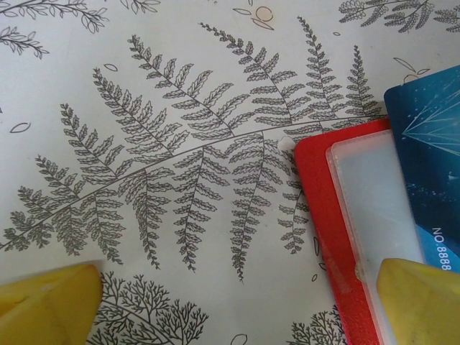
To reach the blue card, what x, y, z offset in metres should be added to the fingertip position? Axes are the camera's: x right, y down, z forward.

(0.067, -0.058, 0.006)

